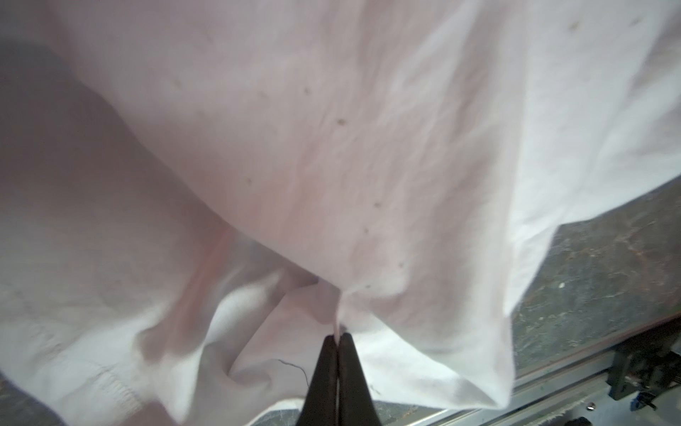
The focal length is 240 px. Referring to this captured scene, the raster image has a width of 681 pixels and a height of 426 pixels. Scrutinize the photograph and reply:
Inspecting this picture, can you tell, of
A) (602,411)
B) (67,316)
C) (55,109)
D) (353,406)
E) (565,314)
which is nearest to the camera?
(353,406)

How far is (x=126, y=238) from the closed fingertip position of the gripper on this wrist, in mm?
100

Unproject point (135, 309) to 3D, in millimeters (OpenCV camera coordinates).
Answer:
(-96, 43, 113)

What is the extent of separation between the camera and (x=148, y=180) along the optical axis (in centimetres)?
10.0

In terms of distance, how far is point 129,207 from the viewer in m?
0.101

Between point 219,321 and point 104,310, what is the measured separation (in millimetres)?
50

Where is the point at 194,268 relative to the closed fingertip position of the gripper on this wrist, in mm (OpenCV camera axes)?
(-68, -25, 21)

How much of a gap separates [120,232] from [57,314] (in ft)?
0.149

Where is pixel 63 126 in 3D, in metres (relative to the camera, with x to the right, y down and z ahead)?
(-0.102, -0.029, 0.088)

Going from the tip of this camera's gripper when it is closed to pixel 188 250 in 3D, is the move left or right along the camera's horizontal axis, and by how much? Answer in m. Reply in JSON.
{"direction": "left", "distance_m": 0.069}

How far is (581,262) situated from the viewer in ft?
0.648

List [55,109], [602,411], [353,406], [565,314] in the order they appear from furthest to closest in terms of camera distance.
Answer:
1. [602,411]
2. [565,314]
3. [55,109]
4. [353,406]

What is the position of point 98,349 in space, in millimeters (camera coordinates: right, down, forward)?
(-114, 62, 114)

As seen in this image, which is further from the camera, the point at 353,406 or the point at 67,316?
the point at 67,316

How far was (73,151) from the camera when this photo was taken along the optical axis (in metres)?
0.091

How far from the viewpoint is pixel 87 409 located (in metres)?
0.121

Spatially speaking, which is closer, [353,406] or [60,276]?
[353,406]

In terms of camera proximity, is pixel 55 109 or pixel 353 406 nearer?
pixel 353 406

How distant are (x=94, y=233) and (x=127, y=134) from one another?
0.139 ft

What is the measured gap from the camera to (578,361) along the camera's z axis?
0.789 feet

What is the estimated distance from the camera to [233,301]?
0.121 m

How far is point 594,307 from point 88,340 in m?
0.374

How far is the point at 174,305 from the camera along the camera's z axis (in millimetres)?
117

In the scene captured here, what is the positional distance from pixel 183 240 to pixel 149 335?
5.0 centimetres

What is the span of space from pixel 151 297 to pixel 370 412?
11.1cm

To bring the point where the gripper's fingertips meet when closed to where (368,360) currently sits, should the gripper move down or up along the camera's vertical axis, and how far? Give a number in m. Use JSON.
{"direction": "down", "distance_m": 0.020}

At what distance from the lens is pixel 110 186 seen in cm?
9.7
